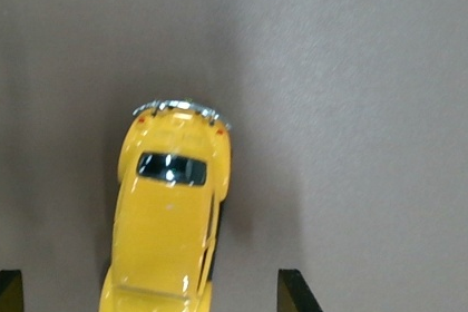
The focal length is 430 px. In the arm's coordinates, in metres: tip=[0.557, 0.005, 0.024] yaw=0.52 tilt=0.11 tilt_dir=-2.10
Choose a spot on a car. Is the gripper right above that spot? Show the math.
Car: at (167, 228)
Going straight down, the gripper lands at: (151, 278)
Gap right in the image ≈ 0.008 m
Gap up in the image ≈ 0.023 m
Image right, in the arm's axes = (cos(yaw), sin(yaw)) = (cos(0.52), sin(0.52)) = (0.868, 0.497)
Image up, in the arm's axes = (-sin(yaw), cos(yaw)) = (-0.497, 0.868)
Move = gap right × image right + gap up × image up = 0.008 × (0.868, 0.497) + 0.023 × (-0.497, 0.868) = (-0.004, 0.024) m
New position = tip + move = (0.557, 0.005) + (-0.004, 0.024) = (0.553, 0.029) m
Length of the move = √((-0.004)² + 0.024²) = 0.024 m
Lined up (within 0.02 m)? 0.024 ≥ 0.02, so no
